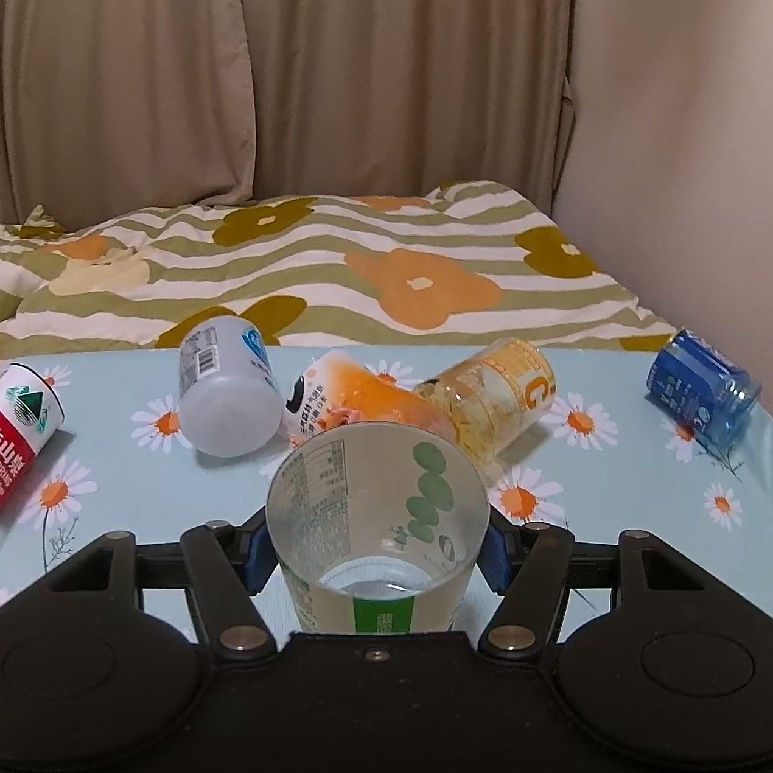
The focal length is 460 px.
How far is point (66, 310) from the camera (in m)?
0.74
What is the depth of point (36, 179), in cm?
111.7
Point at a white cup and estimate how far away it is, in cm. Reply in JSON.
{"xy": [226, 395], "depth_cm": 24.2}
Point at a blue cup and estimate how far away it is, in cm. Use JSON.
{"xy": [701, 392], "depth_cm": 27.8}
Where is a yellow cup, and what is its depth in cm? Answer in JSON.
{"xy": [494, 401], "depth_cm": 24.0}
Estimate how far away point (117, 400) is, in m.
0.30
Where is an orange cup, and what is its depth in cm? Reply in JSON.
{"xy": [354, 398], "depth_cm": 23.1}
